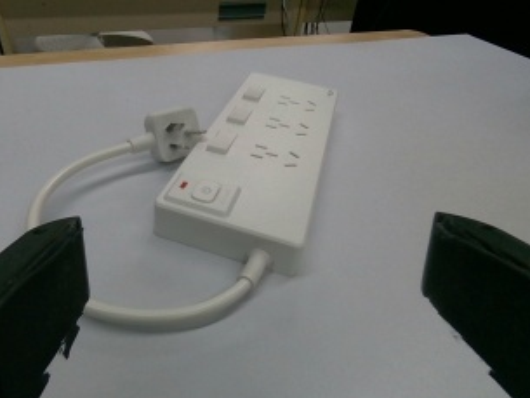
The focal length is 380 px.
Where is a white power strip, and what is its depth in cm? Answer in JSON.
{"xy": [237, 197], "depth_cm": 22.2}
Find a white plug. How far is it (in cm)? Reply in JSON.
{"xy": [172, 126], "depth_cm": 26.8}
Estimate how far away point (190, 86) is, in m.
0.389
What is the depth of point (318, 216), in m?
0.251
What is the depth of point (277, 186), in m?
0.232
